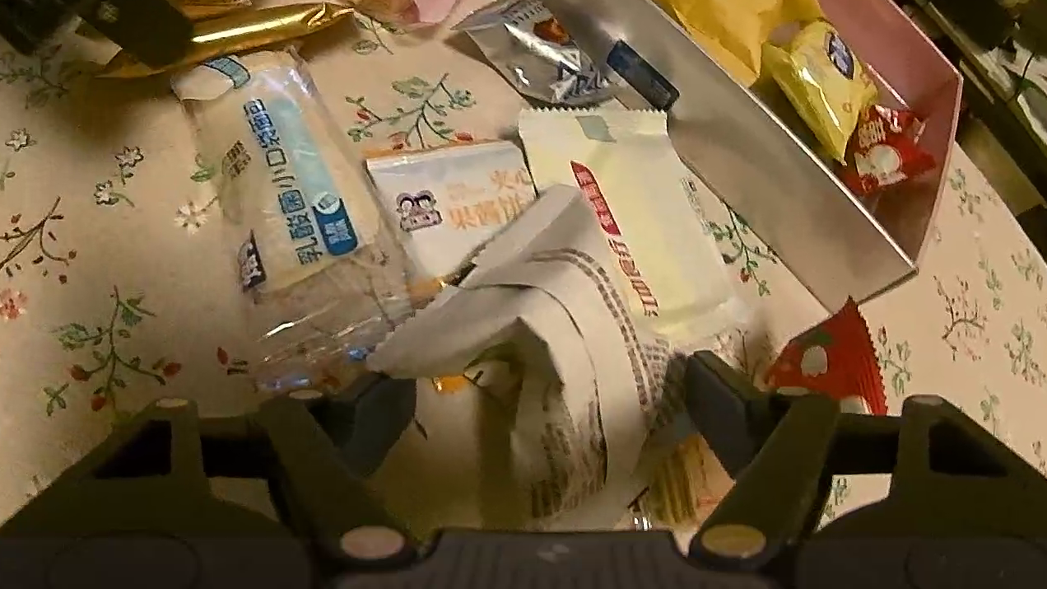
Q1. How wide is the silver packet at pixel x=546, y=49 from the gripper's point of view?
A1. Just about 2.8 centimeters.

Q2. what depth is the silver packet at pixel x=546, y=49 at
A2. Its depth is about 22.0 centimeters.

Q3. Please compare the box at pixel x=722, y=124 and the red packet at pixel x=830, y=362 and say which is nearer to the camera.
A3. The red packet is closest.

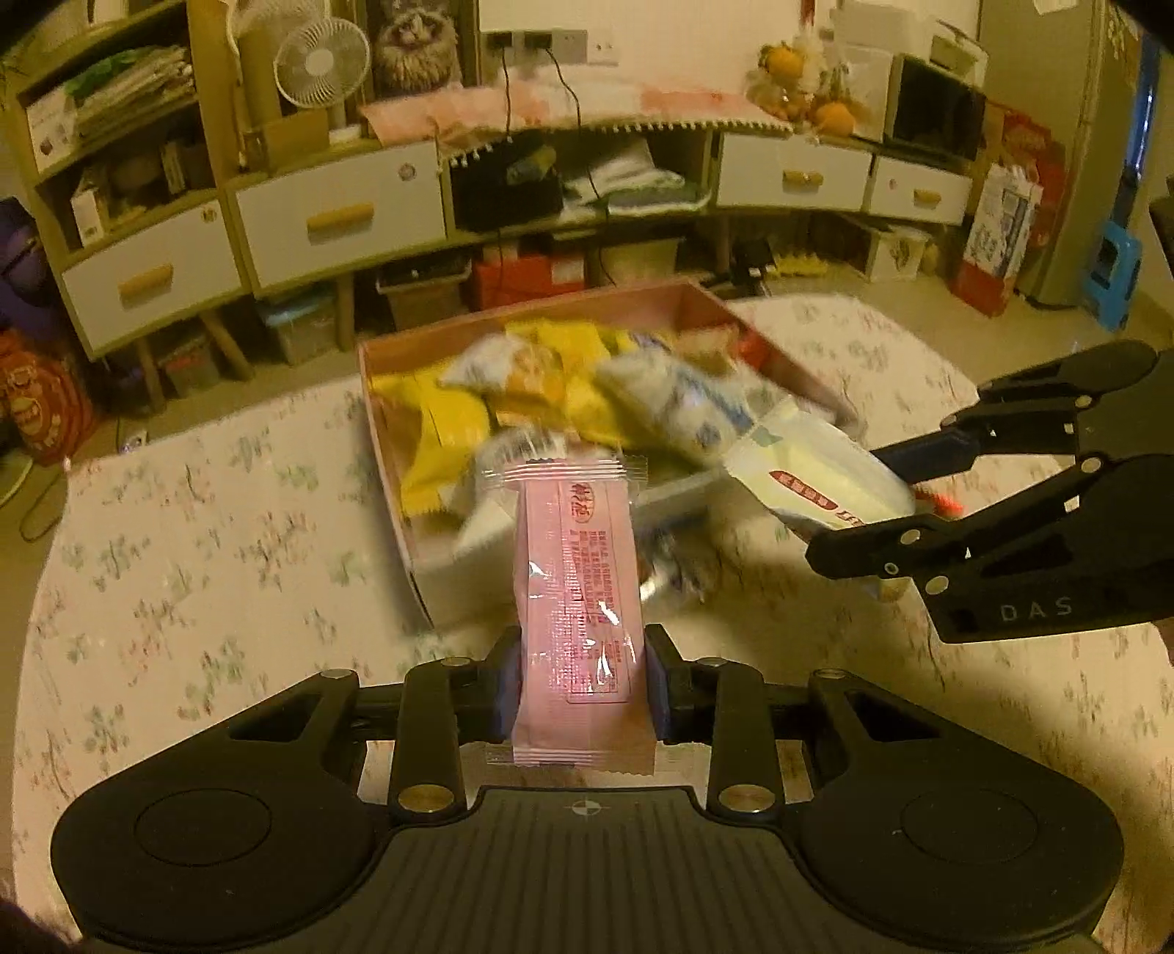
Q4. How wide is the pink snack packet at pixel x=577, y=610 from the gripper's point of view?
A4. Just about 3.3 centimeters.

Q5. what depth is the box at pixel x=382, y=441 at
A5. Its depth is about 27.7 centimeters.

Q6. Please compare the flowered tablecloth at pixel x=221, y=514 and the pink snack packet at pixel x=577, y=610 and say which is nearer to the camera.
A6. The pink snack packet is closest.

